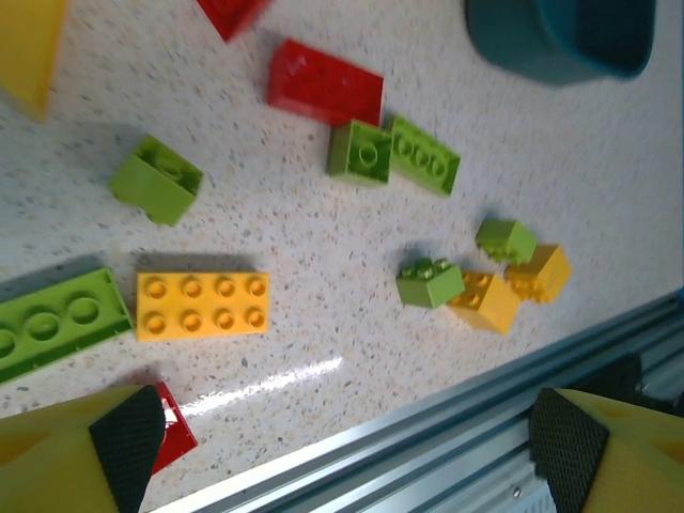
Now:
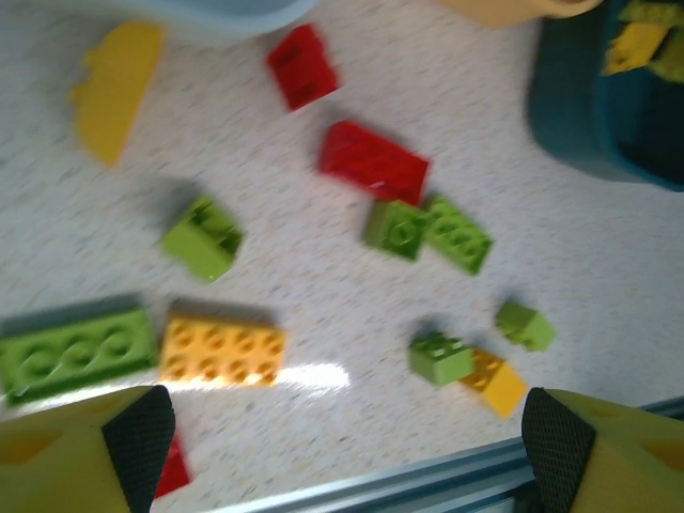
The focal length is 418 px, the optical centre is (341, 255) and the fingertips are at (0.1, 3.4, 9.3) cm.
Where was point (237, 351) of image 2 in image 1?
[218, 297]
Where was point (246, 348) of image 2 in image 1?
[227, 294]
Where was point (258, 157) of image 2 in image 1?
[202, 95]
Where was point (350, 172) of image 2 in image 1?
[302, 98]
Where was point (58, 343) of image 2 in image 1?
[15, 318]
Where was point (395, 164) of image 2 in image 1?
[349, 83]
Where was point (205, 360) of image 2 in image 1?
[185, 311]
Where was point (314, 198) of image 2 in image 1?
[271, 133]
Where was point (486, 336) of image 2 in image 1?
[471, 258]
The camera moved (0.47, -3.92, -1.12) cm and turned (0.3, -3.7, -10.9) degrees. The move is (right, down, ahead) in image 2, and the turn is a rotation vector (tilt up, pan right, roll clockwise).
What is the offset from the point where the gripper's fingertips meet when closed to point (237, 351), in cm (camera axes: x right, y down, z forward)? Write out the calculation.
Match in image 1: (218, 297)
Lens distortion: small
Without the rotation = (218, 297) rotated by (-0.3, 3.7, 10.9) degrees = (241, 277)
Disparity in y = 277 - 351 = -74 px
Pixels from centre = 277 - 255 = 22 px
Depth = (focal length * move down - pixels from centre * move ahead) / disparity = (418 * (-3.92) - 22 * (-1.12)) / (-74) = (-1638.56 - (-24.64)) / (-74) = -1613.92 / (-74) = 21.8 cm
Right of the camera = (x - centre x) * depth / focal length = (237 - 341) * 21.8 / 418 = -5.4 cm
Down from the camera = (y - centre y) * depth / focal length = (351 - 255) * 21.8 / 418 = 5.0 cm
Offset = (right, down, depth) - fingertips = (-5.4, 5.0, 21.8) - (0.1, 3.4, 9.3) = (-5.5, 1.6, 12.5) cm
Between the fingers? no
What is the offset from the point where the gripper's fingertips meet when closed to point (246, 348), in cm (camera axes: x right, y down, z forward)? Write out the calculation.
Match in image 1: (227, 294)
Lens distortion: small
Without the rotation = (227, 294) rotated by (-0.3, 3.7, 10.9) degrees = (250, 276)
Disparity in y = 276 - 348 = -72 px
Pixels from centre = 276 - 255 = 21 px
Depth = (focal length * move down - pixels from centre * move ahead) / disparity = (418 * (-3.92) - 21 * (-1.12)) / (-72) = (-1638.56 - (-23.52)) / (-72) = -1615.04 / (-72) = 22.4 cm
Right of the camera = (x - centre x) * depth / focal length = (246 - 341) * 22.4 / 418 = -5.1 cm
Down from the camera = (y - centre y) * depth / focal length = (348 - 255) * 22.4 / 418 = 5.0 cm
Offset = (right, down, depth) - fingertips = (-5.1, 5.0, 22.4) - (0.1, 3.4, 9.3) = (-5.2, 1.6, 13.1) cm
Between the fingers? no
